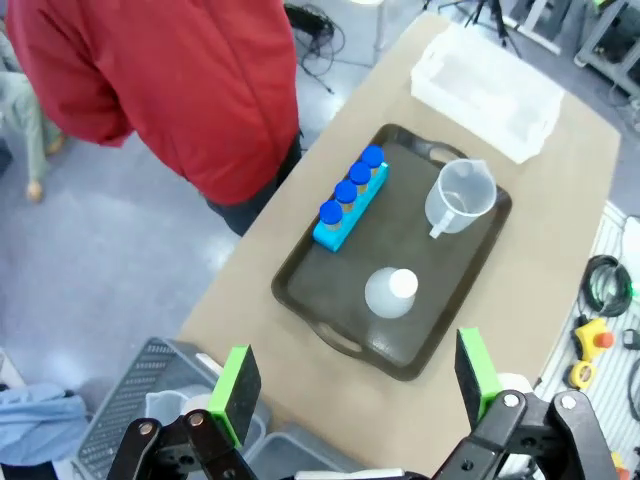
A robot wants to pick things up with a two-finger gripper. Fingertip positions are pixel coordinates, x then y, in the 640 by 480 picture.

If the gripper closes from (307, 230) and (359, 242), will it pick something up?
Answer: No

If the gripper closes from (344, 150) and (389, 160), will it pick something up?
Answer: No

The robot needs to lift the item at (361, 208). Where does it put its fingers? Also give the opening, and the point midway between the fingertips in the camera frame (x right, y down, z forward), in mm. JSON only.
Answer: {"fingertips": [[334, 178], [381, 191]], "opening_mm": 75, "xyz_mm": [54, -94, 560]}

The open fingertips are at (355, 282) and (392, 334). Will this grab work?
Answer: No

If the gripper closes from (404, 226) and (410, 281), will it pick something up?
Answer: No

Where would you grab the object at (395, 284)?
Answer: [[381, 266], [403, 317]]

